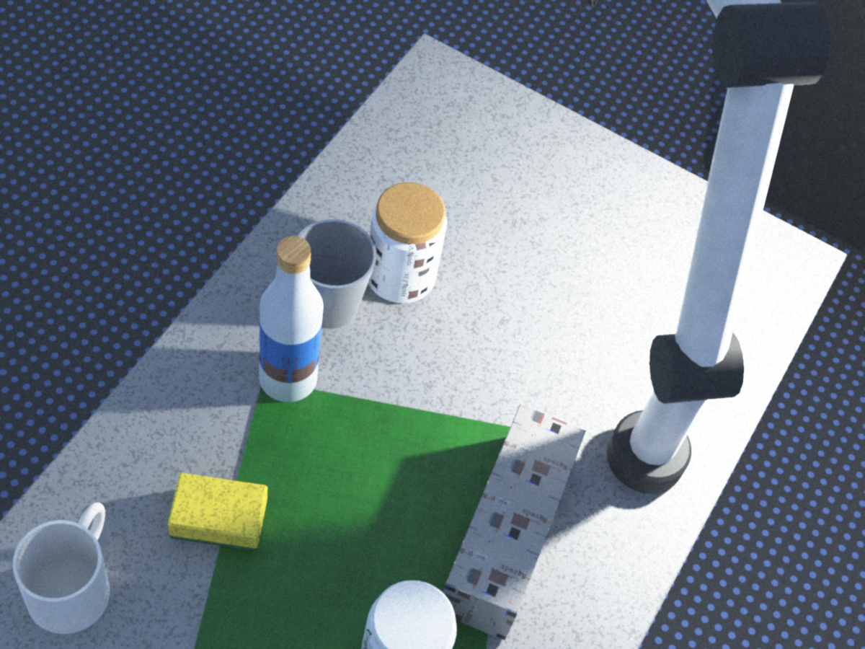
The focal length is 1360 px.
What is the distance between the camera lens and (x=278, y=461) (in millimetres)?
1365

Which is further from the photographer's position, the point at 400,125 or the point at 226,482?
the point at 400,125

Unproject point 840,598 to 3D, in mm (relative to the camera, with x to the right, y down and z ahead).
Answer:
(649, 437, 2166)

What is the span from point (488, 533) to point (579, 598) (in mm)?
129

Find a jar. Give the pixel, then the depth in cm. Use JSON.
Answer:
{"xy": [406, 241], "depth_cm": 138.6}

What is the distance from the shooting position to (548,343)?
1.478 m

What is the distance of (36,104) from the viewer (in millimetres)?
2507

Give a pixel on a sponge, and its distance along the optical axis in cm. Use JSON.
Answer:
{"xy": [218, 512], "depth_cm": 129.3}

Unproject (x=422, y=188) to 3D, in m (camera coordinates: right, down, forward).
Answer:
(-0.011, -0.141, 1.413)

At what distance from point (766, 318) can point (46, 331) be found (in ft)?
4.106

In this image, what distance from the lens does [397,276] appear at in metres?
1.435

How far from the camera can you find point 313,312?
1286mm

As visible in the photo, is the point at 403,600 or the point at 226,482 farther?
the point at 226,482

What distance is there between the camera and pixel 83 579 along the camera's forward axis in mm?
1277

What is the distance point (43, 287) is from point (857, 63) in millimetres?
1407

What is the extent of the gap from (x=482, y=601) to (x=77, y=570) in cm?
38.3

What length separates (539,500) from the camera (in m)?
1.294

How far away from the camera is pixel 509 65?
269.3 cm

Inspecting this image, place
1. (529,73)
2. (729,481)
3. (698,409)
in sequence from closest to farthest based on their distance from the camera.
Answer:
(698,409), (729,481), (529,73)
